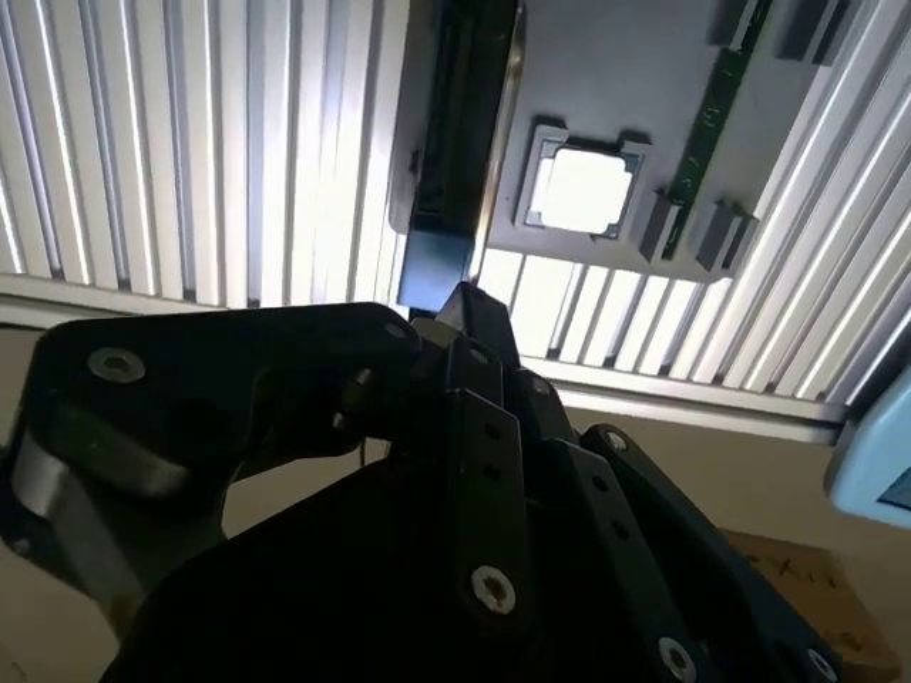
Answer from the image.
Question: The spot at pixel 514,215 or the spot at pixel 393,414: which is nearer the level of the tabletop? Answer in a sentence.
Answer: The spot at pixel 514,215 is lower.

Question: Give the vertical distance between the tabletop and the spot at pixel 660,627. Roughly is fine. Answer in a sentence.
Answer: It's 0.28 m up.

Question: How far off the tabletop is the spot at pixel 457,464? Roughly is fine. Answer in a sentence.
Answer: It's 0.26 m up.

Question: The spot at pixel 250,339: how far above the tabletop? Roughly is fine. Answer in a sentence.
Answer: Its height is 0.24 m.

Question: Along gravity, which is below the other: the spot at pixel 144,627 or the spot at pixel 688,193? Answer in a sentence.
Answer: It's the spot at pixel 688,193.

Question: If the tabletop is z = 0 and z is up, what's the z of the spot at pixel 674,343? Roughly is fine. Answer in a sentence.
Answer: It's 0.00 m up.

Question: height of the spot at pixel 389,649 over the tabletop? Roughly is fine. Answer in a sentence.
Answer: Its height is 0.28 m.

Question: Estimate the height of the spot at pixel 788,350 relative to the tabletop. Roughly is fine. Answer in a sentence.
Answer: Its height is 0.00 m.

